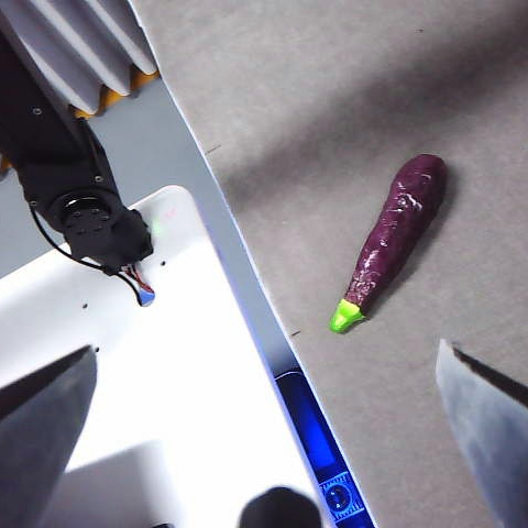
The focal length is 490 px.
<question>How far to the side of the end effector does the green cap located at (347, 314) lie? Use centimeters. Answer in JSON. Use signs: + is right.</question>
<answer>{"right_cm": 6.1}</answer>
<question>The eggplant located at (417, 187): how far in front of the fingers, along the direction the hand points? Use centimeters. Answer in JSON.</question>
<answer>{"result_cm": 28.4}</answer>
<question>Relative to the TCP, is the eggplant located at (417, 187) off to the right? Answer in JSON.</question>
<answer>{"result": true}</answer>
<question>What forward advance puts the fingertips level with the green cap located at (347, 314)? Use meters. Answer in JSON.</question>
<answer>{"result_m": 0.246}</answer>
